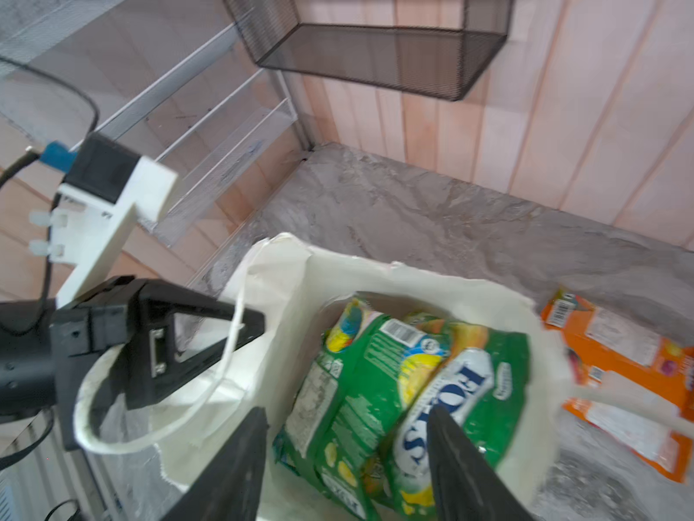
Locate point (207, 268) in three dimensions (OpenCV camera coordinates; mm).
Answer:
(-300, 15, 629)

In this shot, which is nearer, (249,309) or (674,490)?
(249,309)

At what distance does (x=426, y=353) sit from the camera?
20.7cm

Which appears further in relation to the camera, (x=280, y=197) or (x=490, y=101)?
(x=280, y=197)

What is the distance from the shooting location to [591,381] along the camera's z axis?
32.9cm

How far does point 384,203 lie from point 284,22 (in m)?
0.330

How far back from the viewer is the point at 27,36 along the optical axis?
0.332 meters

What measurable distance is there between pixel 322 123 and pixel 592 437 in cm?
71.6

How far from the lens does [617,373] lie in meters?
0.322

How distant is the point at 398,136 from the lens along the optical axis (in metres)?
0.588

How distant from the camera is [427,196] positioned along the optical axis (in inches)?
22.15

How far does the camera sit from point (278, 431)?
26.6 cm

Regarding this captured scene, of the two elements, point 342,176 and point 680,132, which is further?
point 342,176

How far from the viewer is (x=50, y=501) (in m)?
0.456

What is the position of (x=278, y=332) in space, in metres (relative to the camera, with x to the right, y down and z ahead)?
(-0.053, 0.052, 0.225)

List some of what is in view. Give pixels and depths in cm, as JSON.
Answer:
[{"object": "green pouch", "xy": [400, 405], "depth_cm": 20.1}]

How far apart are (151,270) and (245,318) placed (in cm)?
47.5

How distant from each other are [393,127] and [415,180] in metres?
0.108
